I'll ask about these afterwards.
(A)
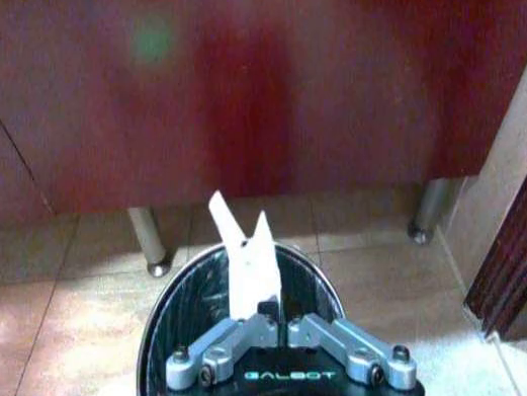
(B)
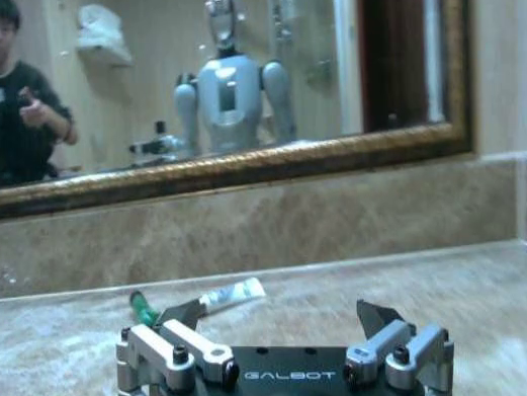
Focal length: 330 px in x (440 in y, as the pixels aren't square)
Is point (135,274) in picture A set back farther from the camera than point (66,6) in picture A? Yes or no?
yes
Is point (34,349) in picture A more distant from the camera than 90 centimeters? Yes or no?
no
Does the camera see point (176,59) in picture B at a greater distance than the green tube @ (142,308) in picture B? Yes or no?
yes
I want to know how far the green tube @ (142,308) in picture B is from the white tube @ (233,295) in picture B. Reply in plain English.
It's about 14.5 centimeters.
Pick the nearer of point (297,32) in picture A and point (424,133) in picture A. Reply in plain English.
Point (297,32) in picture A sits closer.
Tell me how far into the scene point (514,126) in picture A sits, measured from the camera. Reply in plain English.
The camera is 51.8 centimeters from point (514,126) in picture A.
